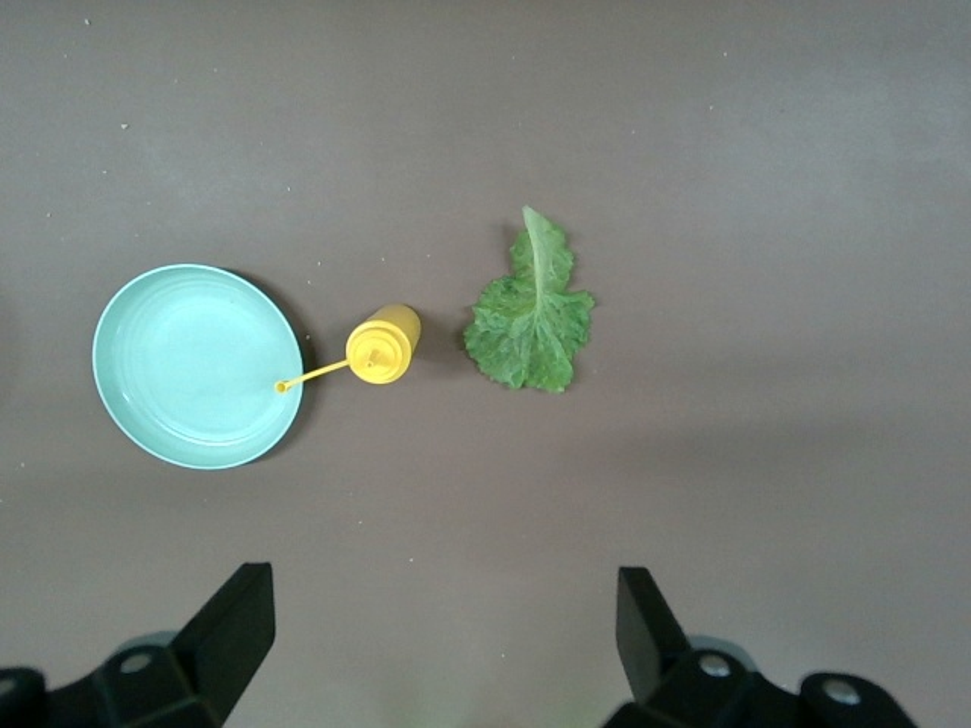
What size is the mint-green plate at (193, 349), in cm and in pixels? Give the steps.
Actual size ≈ 19.6 cm
Edges: (93, 366), (301, 366)
Apparent size = 301 - 93 = 208 px
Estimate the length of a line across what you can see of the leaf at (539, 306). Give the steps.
Actual size ≈ 14.0 cm
Edges: (500, 383), (569, 251)
Apparent size = sqrt((569 - 500)^2 + (383 - 251)^2) = 149 px
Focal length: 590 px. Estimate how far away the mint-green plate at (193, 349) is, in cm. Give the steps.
Distance = focal length * actual size / apparent size = 590 * 19.6 / 208 = 55.6 cm
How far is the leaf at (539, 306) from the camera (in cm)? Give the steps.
Distance = focal length * actual size / apparent size = 590 * 14.0 / 149 = 55.4 cm
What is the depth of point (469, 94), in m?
0.52
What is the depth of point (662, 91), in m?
0.52
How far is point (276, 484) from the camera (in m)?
0.60
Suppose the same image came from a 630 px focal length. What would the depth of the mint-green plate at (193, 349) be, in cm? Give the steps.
Distance = focal length * actual size / apparent size = 630 * 19.6 / 208 = 59.4 cm
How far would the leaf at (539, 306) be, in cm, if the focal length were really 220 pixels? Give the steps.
Distance = focal length * actual size / apparent size = 220 * 14.0 / 149 = 20.7 cm
